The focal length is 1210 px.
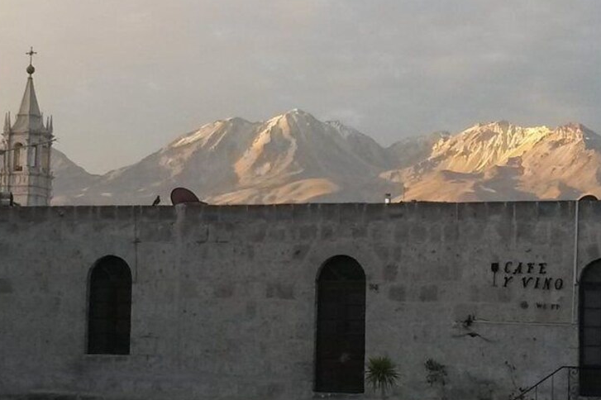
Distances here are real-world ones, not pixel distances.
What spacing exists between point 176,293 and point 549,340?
6.97 meters

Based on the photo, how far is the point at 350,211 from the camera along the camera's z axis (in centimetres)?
2171

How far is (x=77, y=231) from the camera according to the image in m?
23.7

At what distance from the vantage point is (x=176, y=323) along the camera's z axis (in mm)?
22763

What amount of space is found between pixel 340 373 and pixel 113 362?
4.46m

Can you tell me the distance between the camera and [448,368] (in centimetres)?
2090

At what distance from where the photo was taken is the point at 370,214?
70.9 ft

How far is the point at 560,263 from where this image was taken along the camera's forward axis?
805 inches

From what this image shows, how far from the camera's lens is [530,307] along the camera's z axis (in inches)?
810

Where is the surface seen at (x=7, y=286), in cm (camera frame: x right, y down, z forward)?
(-581, 171, 2407)

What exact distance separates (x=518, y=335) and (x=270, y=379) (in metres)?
4.56

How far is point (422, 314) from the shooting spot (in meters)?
21.2

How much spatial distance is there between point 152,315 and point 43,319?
2.41m

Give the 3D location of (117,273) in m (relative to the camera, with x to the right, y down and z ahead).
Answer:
(-3.53, 1.43, 23.47)

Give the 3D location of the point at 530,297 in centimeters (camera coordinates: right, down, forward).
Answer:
(390, 165, 2058)

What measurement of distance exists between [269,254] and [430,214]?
10.2 ft

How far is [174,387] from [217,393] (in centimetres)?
87

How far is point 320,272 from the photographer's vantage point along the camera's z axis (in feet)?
71.8
